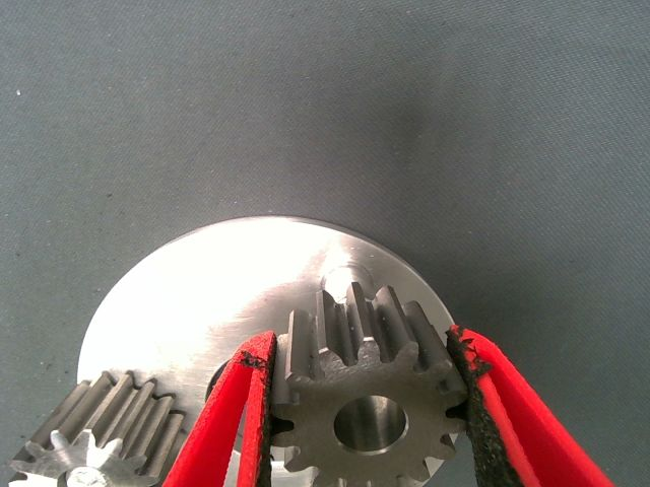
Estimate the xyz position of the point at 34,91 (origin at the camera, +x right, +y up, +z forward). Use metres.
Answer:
(-0.088, 0.043, 0.114)

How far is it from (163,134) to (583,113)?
0.133 meters

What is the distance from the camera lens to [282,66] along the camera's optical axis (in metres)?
0.116

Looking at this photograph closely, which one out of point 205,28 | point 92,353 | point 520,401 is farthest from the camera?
point 92,353

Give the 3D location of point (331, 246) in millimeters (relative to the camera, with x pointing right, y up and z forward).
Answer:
(0, -3, 127)

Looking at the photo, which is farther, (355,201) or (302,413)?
(355,201)

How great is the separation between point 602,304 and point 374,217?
0.093 m

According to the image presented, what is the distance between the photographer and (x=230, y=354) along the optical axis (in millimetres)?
134

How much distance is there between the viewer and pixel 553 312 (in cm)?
14.3

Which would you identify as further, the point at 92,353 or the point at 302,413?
the point at 92,353

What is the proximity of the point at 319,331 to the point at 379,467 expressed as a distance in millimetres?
33

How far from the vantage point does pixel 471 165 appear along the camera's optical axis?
127 mm

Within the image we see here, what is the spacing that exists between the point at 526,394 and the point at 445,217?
72mm

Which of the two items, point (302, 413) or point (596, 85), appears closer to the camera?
point (302, 413)

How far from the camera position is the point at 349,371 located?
0.075 m

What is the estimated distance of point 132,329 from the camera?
131mm

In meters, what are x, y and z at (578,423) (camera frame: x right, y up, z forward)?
(0.099, -0.074, 0.155)

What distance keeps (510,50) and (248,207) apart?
0.094 metres

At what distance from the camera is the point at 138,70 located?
0.375ft

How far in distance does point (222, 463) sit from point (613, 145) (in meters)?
0.145

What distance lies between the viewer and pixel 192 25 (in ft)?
0.367

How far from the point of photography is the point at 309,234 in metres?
0.126

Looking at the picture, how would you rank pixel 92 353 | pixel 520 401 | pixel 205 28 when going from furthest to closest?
pixel 92 353, pixel 205 28, pixel 520 401
